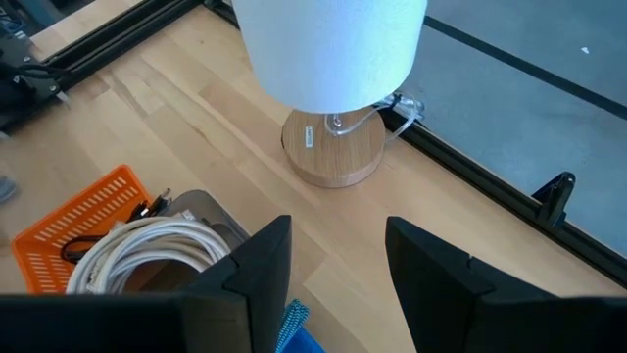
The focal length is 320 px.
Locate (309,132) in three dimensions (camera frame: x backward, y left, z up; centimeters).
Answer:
(-43.4, 0.4, 5.7)

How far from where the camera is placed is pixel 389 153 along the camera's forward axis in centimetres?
44.8

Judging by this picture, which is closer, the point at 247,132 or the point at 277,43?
the point at 277,43

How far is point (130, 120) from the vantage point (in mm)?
513

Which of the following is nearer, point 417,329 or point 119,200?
point 417,329

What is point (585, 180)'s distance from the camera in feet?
4.185

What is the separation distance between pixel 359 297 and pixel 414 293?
30.4 cm

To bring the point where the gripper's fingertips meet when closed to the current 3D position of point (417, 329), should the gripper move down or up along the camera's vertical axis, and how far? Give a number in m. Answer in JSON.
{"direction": "down", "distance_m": 0.022}

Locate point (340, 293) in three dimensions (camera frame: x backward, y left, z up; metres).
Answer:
(-0.369, -0.033, -0.138)

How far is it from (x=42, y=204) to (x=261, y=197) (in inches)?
12.60

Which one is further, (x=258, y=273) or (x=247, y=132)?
(x=247, y=132)

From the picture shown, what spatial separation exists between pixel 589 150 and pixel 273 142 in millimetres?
1503

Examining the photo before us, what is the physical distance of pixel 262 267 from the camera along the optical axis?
0.068m

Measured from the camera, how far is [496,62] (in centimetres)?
159.8

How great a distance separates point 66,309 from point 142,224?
0.303m

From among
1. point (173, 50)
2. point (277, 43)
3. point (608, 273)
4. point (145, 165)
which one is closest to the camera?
point (277, 43)

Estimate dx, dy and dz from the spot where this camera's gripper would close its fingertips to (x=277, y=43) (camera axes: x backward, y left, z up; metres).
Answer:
(-0.116, 0.035, 0.111)

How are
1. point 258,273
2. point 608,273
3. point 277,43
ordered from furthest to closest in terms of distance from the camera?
point 608,273
point 277,43
point 258,273

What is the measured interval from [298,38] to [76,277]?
26.7cm

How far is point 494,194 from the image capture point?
1.313 feet

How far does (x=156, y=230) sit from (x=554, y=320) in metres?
0.315

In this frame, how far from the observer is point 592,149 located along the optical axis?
1.336 meters

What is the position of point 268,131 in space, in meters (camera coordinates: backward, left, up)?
(-0.481, 0.065, 0.065)

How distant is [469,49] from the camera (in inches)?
65.05

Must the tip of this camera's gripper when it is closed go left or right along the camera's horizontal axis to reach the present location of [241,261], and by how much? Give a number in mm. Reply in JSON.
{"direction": "left", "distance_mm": 26}

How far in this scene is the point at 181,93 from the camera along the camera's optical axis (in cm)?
53.1

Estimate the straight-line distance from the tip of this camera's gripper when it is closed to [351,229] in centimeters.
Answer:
30.0
